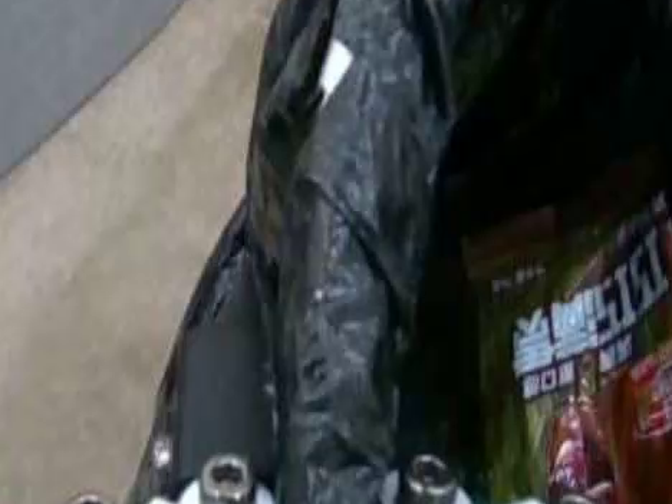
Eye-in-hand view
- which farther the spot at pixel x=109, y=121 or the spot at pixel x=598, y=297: The spot at pixel x=109, y=121
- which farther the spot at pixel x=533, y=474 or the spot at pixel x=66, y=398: The spot at pixel x=66, y=398
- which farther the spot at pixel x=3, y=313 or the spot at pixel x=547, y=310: The spot at pixel x=3, y=313
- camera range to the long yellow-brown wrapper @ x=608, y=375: 22.5 cm
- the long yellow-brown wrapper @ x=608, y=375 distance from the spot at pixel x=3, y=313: 48.0 cm
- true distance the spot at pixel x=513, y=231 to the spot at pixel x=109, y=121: 53.4 cm
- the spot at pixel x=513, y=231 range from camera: 25.2 cm
